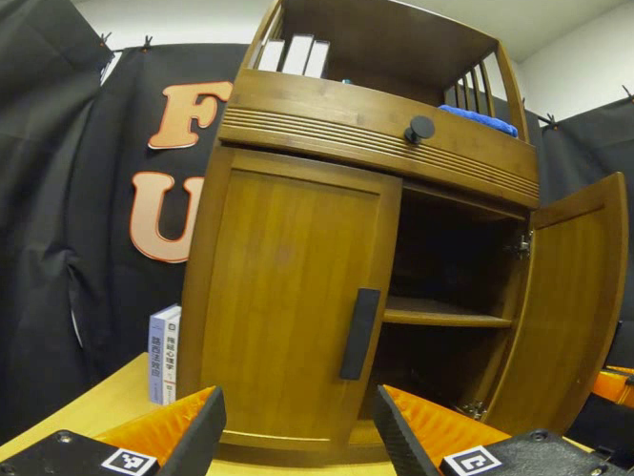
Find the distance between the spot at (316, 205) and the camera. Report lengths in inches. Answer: 15.7 inches
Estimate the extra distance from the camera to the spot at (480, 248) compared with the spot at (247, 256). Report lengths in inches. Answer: 7.6 inches
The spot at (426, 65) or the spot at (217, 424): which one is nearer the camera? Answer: the spot at (217, 424)
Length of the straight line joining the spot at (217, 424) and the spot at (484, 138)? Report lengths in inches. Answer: 21.5 inches
